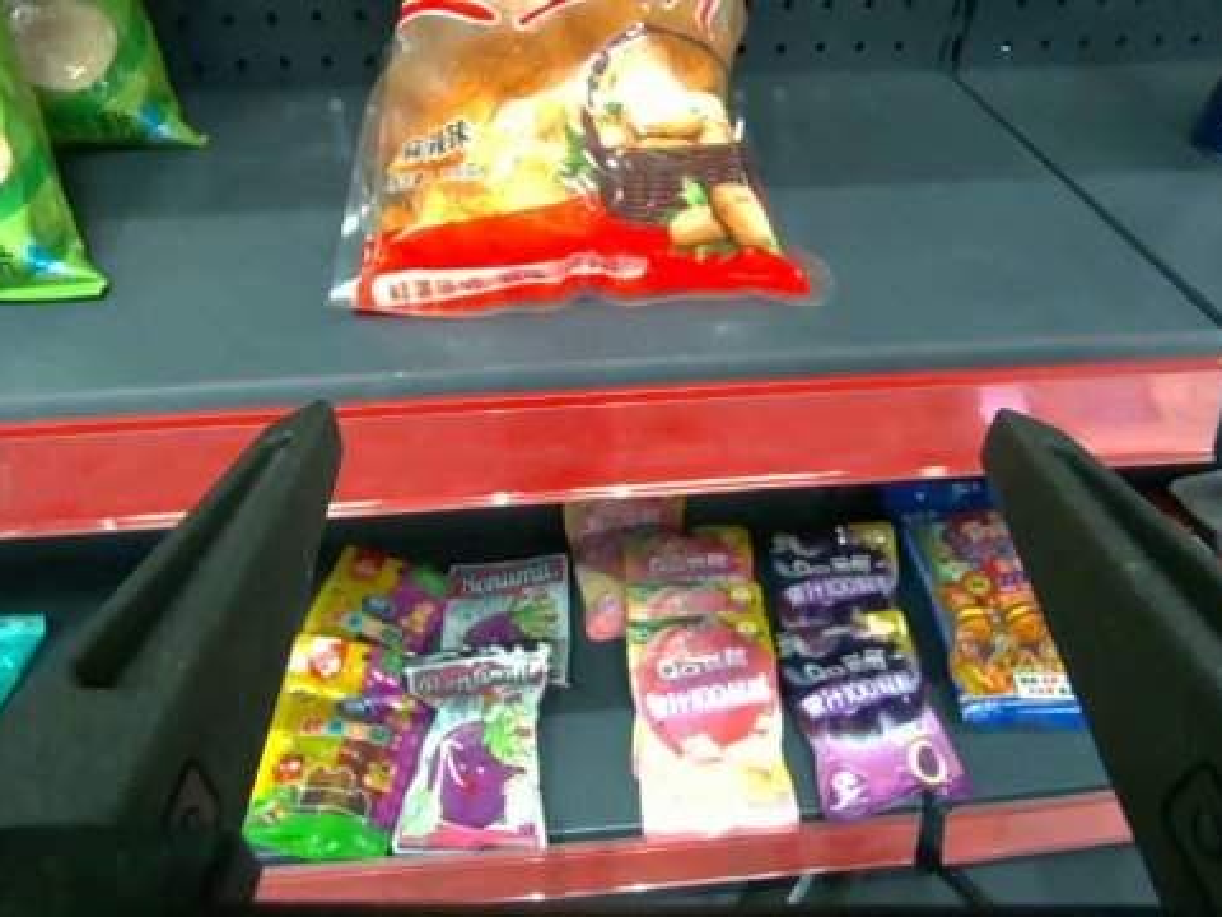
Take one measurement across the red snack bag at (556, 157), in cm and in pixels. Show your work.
True size ≈ 15.1 cm
Endpoints: (360, 157), (742, 157)
Size in the image = 742 − 360 = 382 px
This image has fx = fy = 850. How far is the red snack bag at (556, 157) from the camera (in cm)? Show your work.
Distance = focal length × true size ÷ size in the image = 850 × 15.1 ÷ 382 = 33.6 cm
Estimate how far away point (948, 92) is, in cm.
49.9
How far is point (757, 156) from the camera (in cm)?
43.6
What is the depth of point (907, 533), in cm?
74.6
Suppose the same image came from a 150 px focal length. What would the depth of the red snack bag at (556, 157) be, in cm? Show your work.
Distance = focal length × true size ÷ size in the image = 150 × 15.1 ÷ 382 = 5.9 cm
